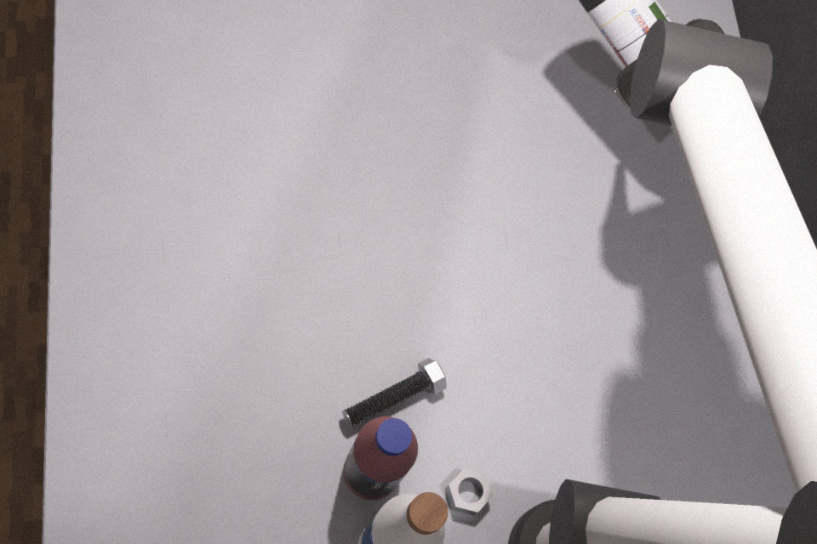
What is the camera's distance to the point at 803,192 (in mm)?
1210

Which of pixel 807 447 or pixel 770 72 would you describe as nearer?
pixel 807 447

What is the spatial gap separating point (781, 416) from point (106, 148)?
2.659ft

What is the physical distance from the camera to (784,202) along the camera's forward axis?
0.655 meters

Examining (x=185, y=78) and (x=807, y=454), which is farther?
(x=185, y=78)

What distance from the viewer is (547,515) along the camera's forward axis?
1.055m

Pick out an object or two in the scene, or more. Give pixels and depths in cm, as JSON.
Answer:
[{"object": "bottle", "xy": [408, 521], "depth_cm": 84.9}]

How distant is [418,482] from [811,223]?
0.513 m

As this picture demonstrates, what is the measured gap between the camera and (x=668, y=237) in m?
1.225

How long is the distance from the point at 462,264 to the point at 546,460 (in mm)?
223

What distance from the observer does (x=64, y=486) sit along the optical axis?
40.55 inches

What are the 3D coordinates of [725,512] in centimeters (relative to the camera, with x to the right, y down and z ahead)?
(18.7, 14.2, 65.1)

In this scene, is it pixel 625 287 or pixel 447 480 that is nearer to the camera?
pixel 447 480

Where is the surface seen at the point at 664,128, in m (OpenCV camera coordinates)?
(0.296, -0.166, 1.276)

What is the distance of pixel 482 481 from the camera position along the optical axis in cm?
107.2

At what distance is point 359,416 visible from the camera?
107.5 centimetres

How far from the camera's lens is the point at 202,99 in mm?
1198

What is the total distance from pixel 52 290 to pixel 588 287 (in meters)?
0.556
